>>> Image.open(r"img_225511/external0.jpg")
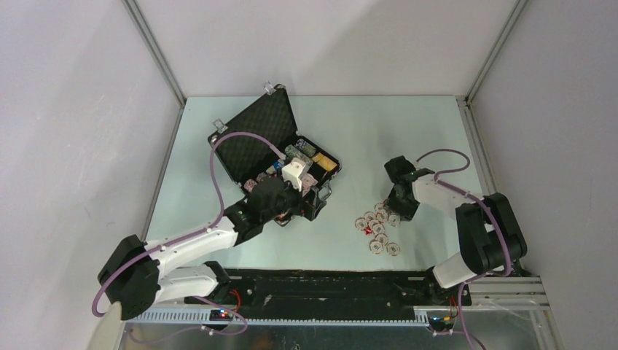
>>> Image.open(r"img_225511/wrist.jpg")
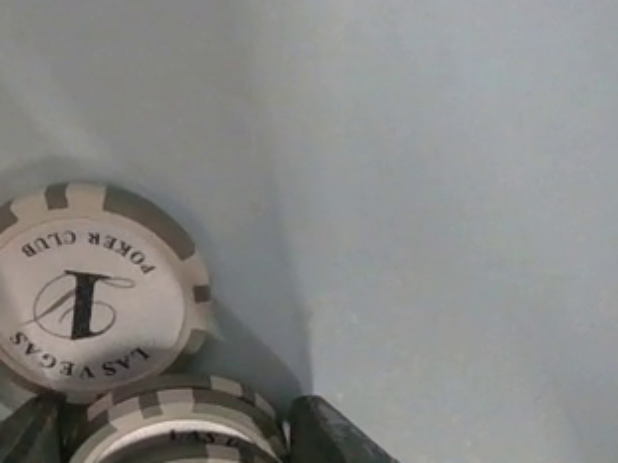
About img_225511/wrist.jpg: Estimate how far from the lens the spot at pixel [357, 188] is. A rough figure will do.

5 in

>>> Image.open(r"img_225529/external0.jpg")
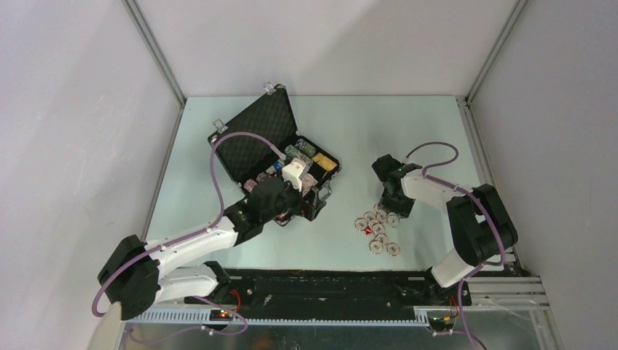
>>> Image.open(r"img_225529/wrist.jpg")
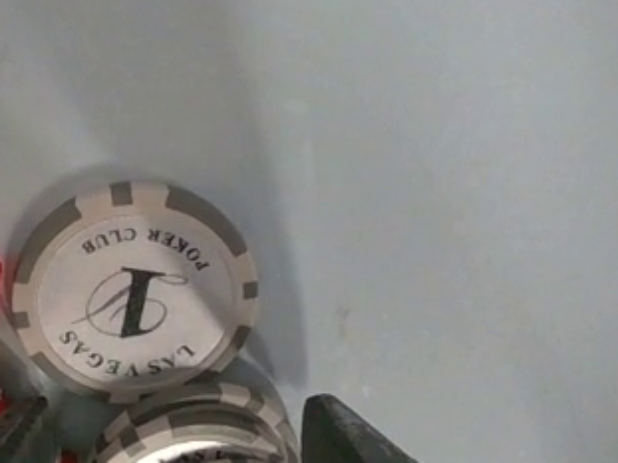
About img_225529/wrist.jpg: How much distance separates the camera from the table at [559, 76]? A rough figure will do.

6 in

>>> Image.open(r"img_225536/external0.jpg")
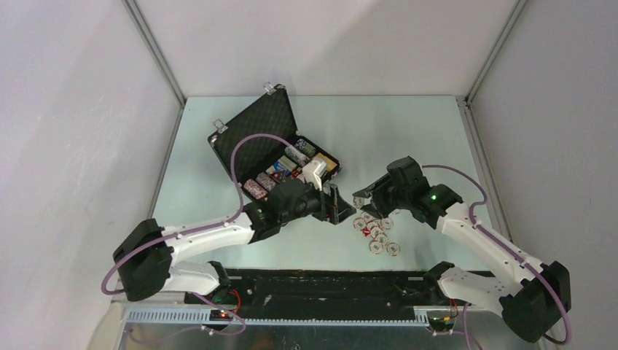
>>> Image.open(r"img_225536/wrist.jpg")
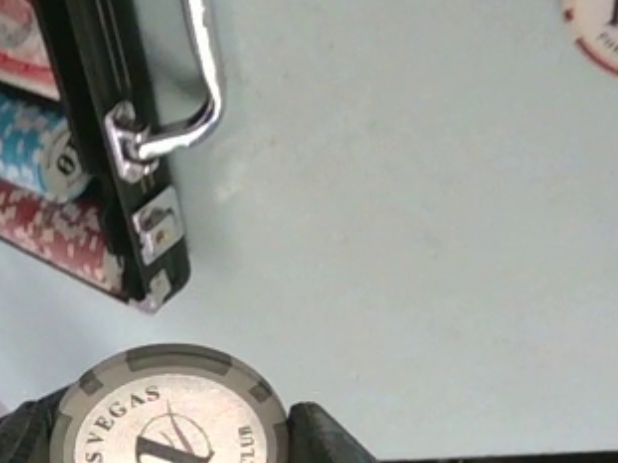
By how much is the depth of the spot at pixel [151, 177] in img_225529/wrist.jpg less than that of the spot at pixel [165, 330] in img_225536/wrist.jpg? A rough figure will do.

13 in

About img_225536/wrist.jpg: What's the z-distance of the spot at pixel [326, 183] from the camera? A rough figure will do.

13 in

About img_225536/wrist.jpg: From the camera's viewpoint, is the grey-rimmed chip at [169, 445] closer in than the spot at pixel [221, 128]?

yes

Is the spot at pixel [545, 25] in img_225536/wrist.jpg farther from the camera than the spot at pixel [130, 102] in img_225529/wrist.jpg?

yes

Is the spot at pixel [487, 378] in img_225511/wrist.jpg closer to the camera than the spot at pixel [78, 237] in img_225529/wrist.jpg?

no

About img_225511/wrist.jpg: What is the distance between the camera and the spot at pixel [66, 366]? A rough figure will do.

5 in

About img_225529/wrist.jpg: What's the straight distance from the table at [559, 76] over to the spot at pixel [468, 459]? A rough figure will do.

3 in

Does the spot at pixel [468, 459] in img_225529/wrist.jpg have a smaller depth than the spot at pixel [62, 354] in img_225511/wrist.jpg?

no

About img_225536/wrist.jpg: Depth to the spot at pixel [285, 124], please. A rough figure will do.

13 in

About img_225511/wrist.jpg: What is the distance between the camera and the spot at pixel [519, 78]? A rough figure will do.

5 in

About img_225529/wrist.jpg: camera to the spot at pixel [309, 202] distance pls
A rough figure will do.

5 in

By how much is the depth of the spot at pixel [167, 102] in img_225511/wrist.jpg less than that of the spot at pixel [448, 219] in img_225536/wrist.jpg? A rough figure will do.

7 in

